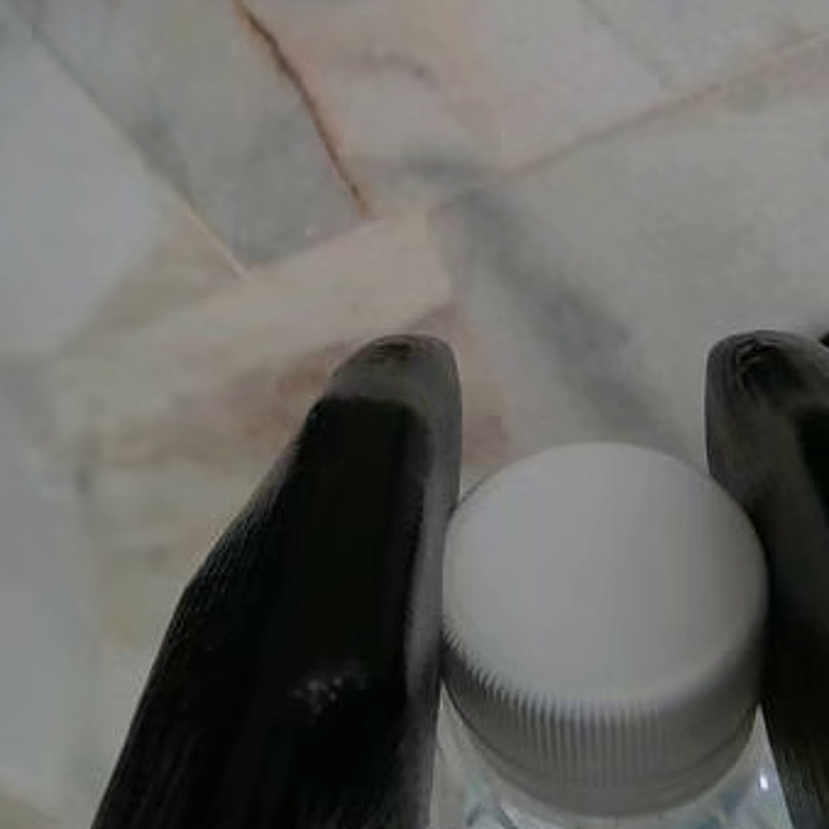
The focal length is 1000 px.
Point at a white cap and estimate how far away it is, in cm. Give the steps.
Pixel: (607, 578)
Edges: (604, 443), (604, 815)
Apparent size = 815 - 443 = 372 px
Real size ~ 3.0 cm
Distance from the camera = focal length * real size / apparent size = 1000 * 3.0 / 372 = 8.1 cm
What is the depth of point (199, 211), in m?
0.773
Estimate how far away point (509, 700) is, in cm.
7.2
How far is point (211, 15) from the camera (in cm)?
79.9
